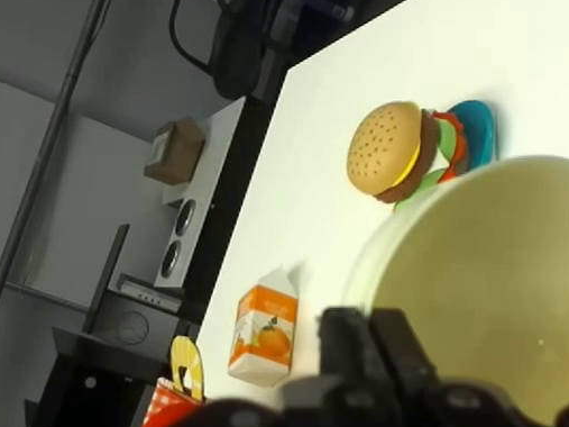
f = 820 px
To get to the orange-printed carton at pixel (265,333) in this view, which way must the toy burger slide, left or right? left
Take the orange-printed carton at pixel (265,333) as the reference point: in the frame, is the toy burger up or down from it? up
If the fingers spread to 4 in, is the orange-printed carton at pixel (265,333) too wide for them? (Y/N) N
